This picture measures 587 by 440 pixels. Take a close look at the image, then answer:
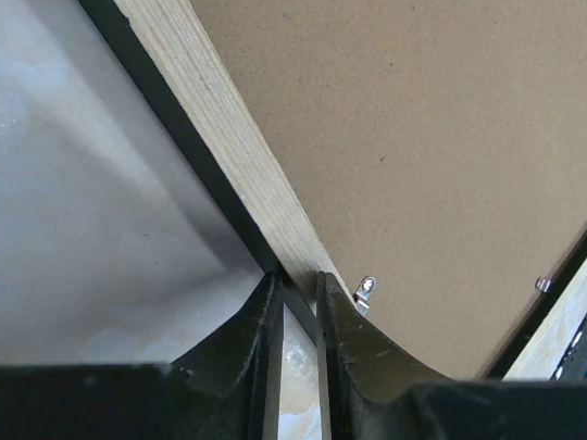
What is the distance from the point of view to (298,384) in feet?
0.603

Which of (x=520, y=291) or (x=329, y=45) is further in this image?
(x=520, y=291)

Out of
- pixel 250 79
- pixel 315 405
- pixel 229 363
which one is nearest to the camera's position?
pixel 229 363

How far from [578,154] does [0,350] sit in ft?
0.941

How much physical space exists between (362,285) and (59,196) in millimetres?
111

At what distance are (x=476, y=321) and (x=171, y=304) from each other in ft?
0.545

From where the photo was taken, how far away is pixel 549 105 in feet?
0.764

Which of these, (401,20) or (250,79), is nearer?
(250,79)

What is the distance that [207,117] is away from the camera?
11.5 centimetres

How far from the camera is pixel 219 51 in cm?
12.6

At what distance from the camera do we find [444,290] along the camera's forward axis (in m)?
0.215

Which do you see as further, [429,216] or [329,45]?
[429,216]

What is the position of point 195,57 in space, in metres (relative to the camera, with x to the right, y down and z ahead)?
(-0.023, -0.038, 0.109)

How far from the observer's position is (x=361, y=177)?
0.550ft

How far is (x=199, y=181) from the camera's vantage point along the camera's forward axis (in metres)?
0.138

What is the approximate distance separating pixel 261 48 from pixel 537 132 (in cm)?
16.4

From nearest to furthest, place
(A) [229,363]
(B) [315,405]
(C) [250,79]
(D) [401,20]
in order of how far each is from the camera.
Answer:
(A) [229,363] < (C) [250,79] < (D) [401,20] < (B) [315,405]

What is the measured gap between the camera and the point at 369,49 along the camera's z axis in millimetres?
156

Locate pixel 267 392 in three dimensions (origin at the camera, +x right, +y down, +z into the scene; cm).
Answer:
(-0.4, 3.0, 8.1)

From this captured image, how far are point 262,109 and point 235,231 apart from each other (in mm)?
39

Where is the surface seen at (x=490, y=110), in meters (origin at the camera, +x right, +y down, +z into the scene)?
(0.086, -0.048, 0.204)

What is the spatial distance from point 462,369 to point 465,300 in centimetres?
4.2

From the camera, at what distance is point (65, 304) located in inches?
4.85
